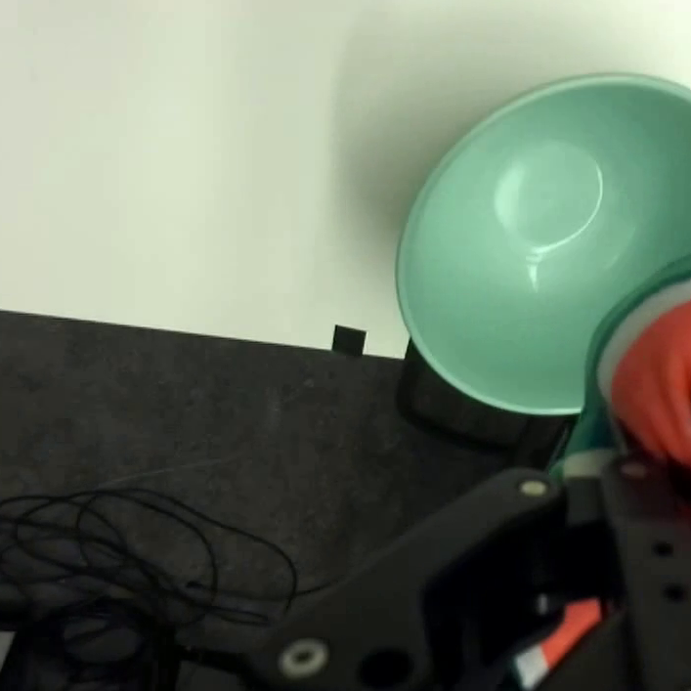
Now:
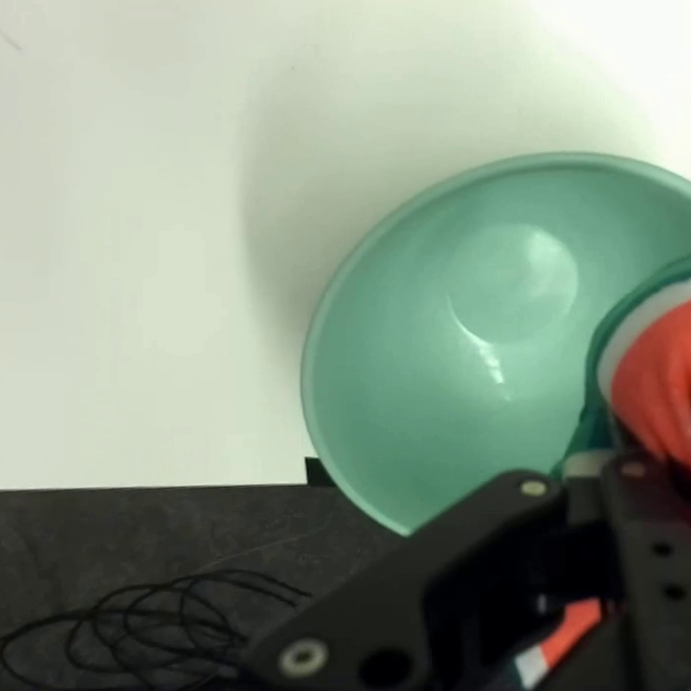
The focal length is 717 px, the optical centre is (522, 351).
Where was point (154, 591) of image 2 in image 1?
[51, 503]
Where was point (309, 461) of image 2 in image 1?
[338, 329]
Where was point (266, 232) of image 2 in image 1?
[354, 113]
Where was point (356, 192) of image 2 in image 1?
[436, 91]
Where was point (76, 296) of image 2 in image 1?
[176, 143]
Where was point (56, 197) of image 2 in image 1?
[182, 50]
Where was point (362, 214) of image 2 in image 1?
[436, 112]
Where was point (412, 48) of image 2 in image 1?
out of view
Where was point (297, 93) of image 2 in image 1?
out of view
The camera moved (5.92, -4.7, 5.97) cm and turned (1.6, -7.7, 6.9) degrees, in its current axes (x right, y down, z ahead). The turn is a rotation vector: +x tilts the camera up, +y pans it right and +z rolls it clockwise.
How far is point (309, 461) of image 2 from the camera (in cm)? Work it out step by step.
Same point in image 1: (338, 329)
Lens distortion: small
Without the rotation = (338, 329) rotated by (-1.6, 7.7, -6.9) degrees = (438, 365)
Shift in x = 438 - 309 = 129 px
Pixels from centre = 438 - 522 = -84 px
Depth = (focal length × move right - pixels from centre × move ahead) / shift = (717 × 5.92 - (-84) × 5.97) / 129 = (4244.64 - (-501.48)) / 129 = 4746.12 / 129 = 36.8 cm
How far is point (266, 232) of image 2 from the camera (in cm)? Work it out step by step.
Same point in image 1: (354, 113)
Lens distortion: small
Without the rotation = (354, 113) rotated by (-1.6, 7.7, -6.9) degrees = (429, 156)
Shift in x = 429 - 266 = 163 px
Pixels from centre = 429 - 522 = -93 px
Depth = (focal length × move right - pixels from centre × move ahead) / shift = (717 × 5.92 - (-93) × 5.97) / 163 = (4244.64 - (-555.21)) / 163 = 4799.85 / 163 = 29.4 cm
